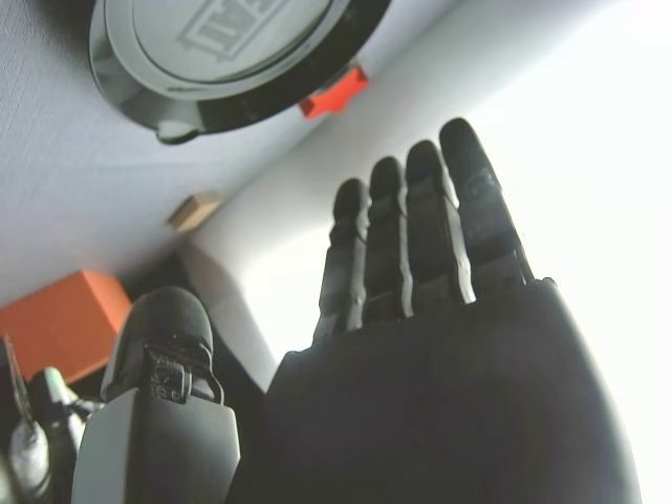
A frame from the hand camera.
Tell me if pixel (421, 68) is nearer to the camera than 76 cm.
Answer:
Yes
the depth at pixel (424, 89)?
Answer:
I'd estimate 32.0 cm.
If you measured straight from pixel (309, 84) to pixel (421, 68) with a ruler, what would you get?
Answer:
The distance is about 12.7 cm.
